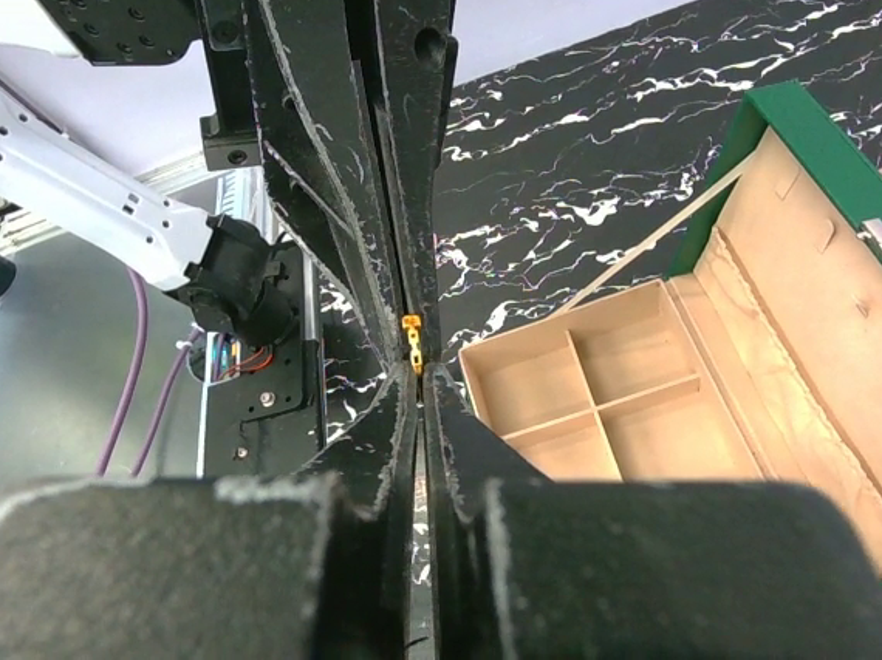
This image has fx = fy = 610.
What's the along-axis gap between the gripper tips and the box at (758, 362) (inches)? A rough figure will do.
5 inches
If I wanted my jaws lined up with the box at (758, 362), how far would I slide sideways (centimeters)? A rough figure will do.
22 centimeters to the right
